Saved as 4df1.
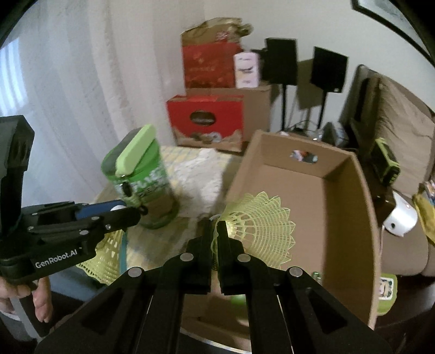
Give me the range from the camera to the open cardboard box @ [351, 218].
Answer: ~22 cm
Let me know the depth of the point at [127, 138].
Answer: ~23 cm
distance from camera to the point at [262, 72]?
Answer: ~69 cm
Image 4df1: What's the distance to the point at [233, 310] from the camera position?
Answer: ~19 cm
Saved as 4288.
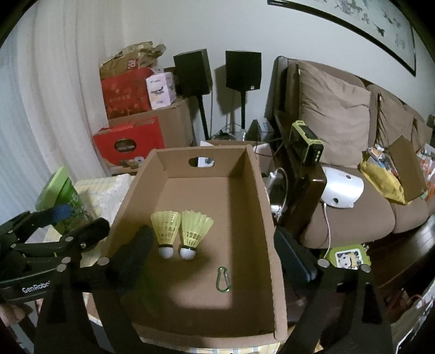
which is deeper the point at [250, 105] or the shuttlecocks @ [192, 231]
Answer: The point at [250, 105]
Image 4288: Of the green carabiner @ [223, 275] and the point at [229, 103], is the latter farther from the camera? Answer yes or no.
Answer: Yes
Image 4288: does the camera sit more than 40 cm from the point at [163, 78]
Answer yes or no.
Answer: Yes
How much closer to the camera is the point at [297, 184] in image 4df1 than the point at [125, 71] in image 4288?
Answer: 21 cm
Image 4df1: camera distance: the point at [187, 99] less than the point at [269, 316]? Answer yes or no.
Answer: No
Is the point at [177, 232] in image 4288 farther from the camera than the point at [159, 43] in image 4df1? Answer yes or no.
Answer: No
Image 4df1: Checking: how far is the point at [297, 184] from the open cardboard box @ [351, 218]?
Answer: ~15 cm
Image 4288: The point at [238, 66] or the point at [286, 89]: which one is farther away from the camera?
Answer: The point at [286, 89]
